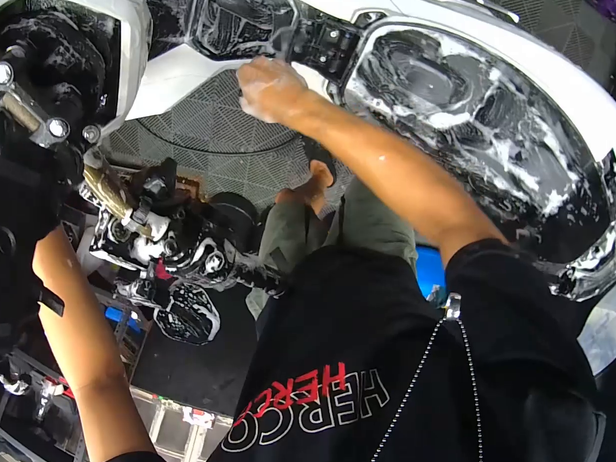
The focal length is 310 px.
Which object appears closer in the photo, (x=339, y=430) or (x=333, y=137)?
(x=339, y=430)

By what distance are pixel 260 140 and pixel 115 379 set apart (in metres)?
1.239

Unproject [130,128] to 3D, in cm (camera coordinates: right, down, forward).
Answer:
(-90.9, -53.2, 133.2)

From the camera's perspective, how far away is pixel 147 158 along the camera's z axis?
1.489 m

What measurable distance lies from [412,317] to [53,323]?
1.174ft

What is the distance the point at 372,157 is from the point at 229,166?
1.252 m

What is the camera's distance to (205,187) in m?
1.583

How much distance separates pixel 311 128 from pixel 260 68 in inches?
4.54

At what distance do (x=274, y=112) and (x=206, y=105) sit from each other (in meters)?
1.024

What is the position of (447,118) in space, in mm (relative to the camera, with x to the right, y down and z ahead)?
(350, -269, 667)

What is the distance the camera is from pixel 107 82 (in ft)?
0.687

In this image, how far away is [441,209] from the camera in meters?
0.315

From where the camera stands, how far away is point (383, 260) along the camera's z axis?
0.553m

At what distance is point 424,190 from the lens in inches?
12.57

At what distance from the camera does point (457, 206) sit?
1.012 feet

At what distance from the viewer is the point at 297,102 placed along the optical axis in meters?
0.358

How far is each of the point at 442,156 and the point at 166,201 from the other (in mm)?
644

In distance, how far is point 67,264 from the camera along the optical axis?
231mm

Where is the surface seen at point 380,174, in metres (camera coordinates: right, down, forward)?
(0.085, -0.065, 0.349)
